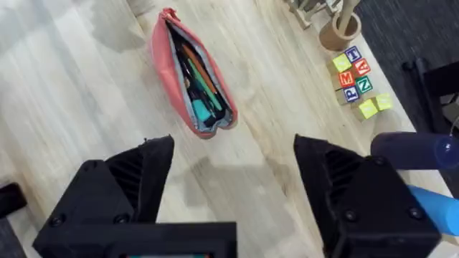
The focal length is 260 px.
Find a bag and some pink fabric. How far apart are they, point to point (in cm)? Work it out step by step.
Bag: pixel (185, 65), depth ≈ 46.9 cm
Pink fabric: pixel (161, 51), depth ≈ 43.1 cm
Difference in the image plane ≈ 3.6 cm
Depth difference = 46.9 − 43.1 = 3.8 cm
Distance = √(difference in the image plane² + depth difference²) = √(3.6² + 3.8²) = 5.2 cm
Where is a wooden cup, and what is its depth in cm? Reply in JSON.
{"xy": [335, 41], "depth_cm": 51.2}
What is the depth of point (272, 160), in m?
0.52
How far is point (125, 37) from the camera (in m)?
0.51
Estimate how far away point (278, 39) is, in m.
0.54
